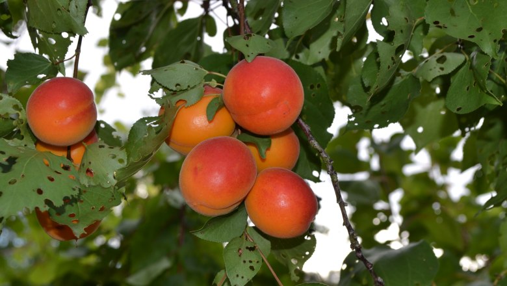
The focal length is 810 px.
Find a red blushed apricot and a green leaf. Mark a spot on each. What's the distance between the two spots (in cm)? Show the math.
Red blushed apricot: at (263, 95), depth ≈ 47.5 cm
Green leaf: at (381, 104), depth ≈ 57.5 cm
Difference in the image plane ≈ 8.5 cm
Depth difference = 57.5 - 47.5 = 10.0 cm
Straight-line distance = √(difference in the image plane² + depth difference²) = √(8.5² + 10.0²) = 13.1 cm
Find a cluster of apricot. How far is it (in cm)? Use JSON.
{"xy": [240, 161], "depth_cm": 47.6}
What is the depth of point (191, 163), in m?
0.477
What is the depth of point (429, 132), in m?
0.691
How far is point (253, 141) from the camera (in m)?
0.506
